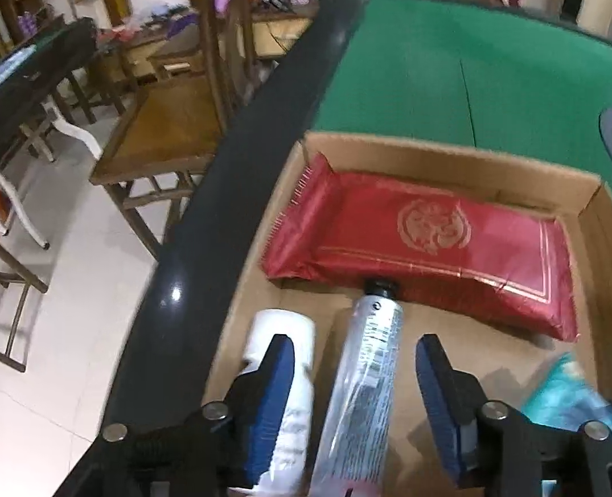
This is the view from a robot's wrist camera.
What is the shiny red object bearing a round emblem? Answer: It is a sealed red packet.
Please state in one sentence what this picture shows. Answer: The picture shows a robotic gripper positioned over an open cardboard box that holds several packaged items.
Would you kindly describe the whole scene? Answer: An open cardboard box containing a red packet, a white bottle, a clear cylindrical container with a black top and a teal item rests on a green surface with a black border. The dark fingers of a gripper extend into view from the bottom of the image. Wooden chairs stand on a pale tiled floor in the background.
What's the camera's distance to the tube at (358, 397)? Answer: about 13.7 centimetres
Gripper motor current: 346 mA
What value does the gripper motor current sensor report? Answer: 346 mA
